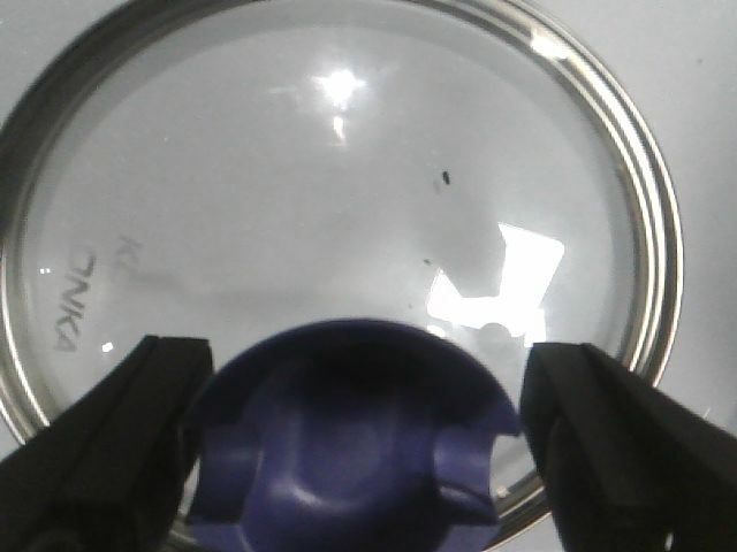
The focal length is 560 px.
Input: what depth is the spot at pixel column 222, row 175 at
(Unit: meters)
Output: roughly 0.133 meters
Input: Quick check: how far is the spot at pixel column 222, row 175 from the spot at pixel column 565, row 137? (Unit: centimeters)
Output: roughly 8.2 centimeters
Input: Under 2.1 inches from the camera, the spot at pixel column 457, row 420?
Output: no
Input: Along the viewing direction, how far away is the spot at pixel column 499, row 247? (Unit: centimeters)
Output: roughly 14.6 centimeters
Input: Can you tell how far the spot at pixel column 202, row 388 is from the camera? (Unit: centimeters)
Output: roughly 8.9 centimeters
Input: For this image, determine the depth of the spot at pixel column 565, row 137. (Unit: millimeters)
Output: roughly 137 millimeters
